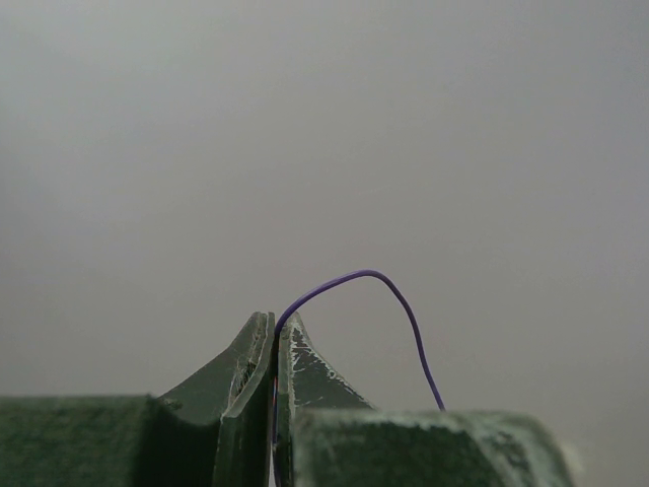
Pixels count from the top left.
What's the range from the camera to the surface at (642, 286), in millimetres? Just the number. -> 710
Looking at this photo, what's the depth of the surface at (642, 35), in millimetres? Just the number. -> 610
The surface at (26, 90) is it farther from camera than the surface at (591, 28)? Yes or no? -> no
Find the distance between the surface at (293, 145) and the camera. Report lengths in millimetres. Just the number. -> 574
